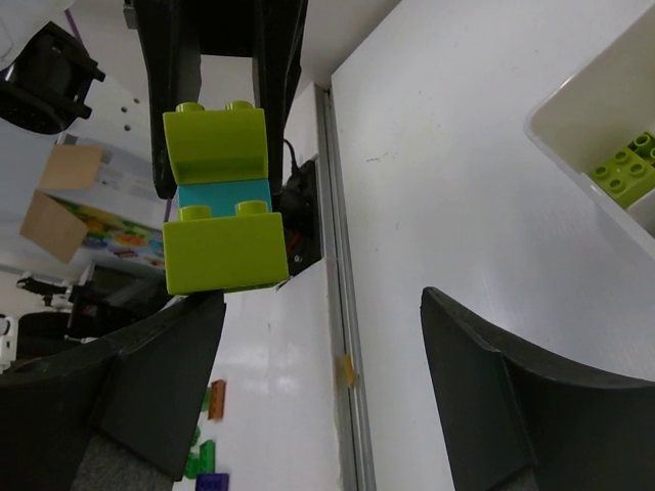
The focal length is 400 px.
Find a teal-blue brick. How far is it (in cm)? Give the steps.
Pixel: (221, 196)
Opposite edges: (178, 202), (269, 195)
Size in pixels = sqrt((269 - 178)**2 + (202 - 195)**2) = 91 px
Actual size ~ 3.0 cm
Distance from the camera = focal length * actual size / size in pixels = 400 * 3.0 / 91 = 13.2 cm
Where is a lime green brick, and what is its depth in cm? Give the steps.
Pixel: (215, 145)
Opposite edges: (167, 145), (265, 137)
Size in pixels = sqrt((265 - 167)**2 + (145 - 137)**2) = 98 px
Actual size ~ 3.1 cm
Distance from the camera = focal length * actual size / size in pixels = 400 * 3.1 / 98 = 12.7 cm
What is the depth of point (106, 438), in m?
0.074
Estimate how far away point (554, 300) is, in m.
0.323
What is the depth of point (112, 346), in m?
0.087
